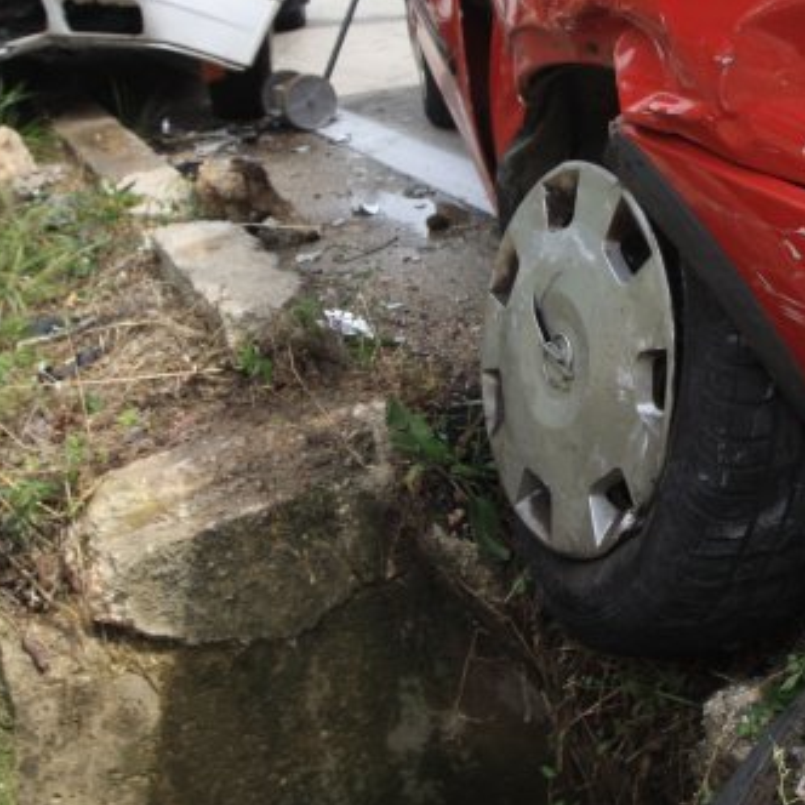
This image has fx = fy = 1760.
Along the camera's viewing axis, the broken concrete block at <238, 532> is 2.19 m out.
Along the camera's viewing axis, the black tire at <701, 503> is 1.64 m out.
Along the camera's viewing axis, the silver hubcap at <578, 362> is 1.79 m out.
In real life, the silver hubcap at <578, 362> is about 0.40 m long.
